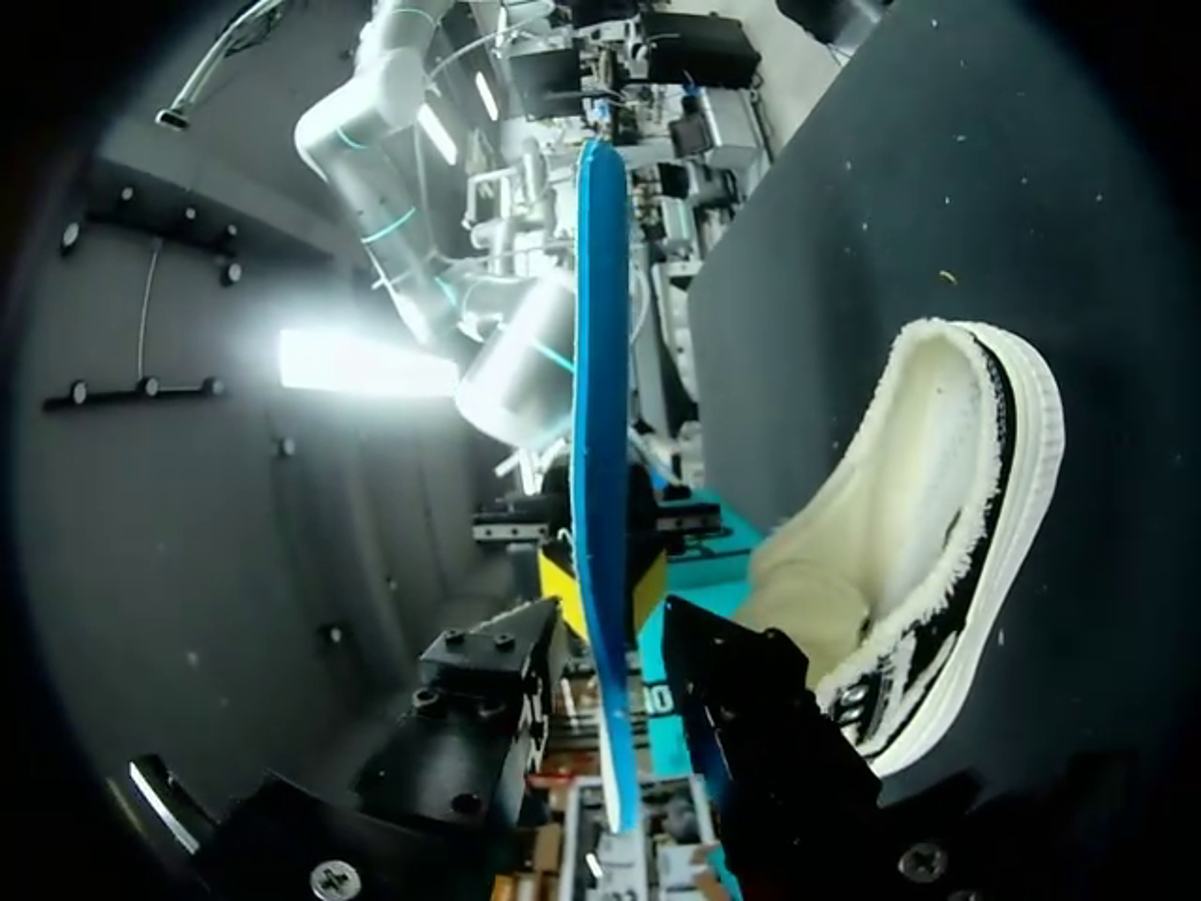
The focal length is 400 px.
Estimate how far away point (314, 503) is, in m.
2.231
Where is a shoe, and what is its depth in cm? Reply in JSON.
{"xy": [939, 528], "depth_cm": 13.5}
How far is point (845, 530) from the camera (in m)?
0.160
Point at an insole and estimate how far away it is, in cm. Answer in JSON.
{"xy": [601, 376], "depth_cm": 8.0}
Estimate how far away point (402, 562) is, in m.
3.355
